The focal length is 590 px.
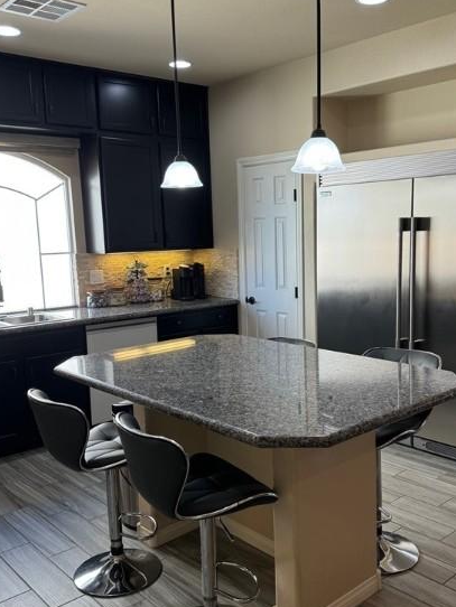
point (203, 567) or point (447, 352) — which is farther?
point (447, 352)

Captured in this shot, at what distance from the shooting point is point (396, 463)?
3789 mm

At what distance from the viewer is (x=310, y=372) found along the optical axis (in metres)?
2.54

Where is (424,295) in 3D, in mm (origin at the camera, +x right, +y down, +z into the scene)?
(1273, -54, 3763)

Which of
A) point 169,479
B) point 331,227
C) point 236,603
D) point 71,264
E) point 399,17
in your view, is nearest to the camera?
point 169,479

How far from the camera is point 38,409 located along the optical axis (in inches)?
93.0

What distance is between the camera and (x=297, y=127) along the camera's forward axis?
15.1ft

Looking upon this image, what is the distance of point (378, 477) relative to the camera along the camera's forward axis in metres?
2.67

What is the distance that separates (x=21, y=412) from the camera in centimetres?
422

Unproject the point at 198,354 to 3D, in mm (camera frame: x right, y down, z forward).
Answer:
(-145, 258, 2968)

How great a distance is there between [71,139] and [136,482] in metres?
3.59

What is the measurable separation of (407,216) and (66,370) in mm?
2352

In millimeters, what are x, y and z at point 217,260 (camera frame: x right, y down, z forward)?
(-91, -406, 5589)

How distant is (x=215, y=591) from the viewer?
2.11 metres

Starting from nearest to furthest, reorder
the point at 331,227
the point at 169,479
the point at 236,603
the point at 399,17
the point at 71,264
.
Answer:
the point at 169,479 → the point at 236,603 → the point at 399,17 → the point at 331,227 → the point at 71,264

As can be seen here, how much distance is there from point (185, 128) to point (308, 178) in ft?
4.58

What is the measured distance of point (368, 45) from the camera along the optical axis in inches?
159

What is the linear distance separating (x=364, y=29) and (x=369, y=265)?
154 cm

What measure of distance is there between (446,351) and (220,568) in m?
1.98

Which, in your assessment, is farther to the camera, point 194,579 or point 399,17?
point 399,17

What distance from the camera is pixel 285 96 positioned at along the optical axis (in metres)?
4.67

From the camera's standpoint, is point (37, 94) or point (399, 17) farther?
point (37, 94)

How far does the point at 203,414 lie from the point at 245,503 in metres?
0.33
